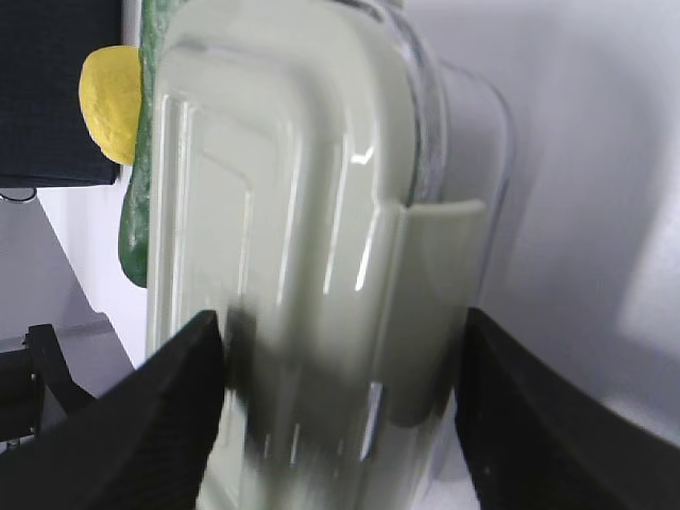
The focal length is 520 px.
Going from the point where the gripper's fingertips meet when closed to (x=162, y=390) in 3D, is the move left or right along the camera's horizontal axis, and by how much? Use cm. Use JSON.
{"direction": "left", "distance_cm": 2.8}

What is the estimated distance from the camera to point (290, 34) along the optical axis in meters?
0.090

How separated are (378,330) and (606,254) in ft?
0.180

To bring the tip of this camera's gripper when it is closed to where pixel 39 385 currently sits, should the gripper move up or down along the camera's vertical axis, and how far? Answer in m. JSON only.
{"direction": "down", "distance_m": 0.137}

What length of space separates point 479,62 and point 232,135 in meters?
0.064

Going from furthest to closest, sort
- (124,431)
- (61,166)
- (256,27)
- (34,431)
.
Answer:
(34,431), (61,166), (256,27), (124,431)

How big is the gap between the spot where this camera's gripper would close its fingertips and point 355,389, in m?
0.033

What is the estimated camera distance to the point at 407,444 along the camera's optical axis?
10.0cm

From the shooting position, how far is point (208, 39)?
112 mm

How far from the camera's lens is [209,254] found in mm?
121

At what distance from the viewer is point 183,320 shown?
141mm

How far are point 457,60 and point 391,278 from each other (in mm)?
76

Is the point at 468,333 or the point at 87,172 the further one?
the point at 87,172

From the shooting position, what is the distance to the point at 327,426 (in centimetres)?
9.3

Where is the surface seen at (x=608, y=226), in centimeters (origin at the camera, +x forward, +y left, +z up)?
(10.7, -5.4, 0.2)

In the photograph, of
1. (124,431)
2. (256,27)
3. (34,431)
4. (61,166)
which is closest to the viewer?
(124,431)

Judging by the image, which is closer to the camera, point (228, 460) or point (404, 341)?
point (404, 341)

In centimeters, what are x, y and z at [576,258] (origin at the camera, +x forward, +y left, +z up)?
(11.3, -5.0, -0.5)

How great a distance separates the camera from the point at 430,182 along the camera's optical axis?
0.262 feet

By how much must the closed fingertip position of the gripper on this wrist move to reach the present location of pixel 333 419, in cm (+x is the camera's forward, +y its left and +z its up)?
(-2.9, 0.0, -0.7)

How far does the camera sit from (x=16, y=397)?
0.565 m

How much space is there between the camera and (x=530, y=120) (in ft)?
0.389

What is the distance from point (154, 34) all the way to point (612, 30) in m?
0.153

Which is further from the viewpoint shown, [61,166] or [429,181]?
[61,166]

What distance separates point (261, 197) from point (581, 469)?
2.58 inches

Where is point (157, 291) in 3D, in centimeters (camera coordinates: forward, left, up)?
(15.1, 5.3, -1.6)

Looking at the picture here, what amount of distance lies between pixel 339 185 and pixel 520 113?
60 mm
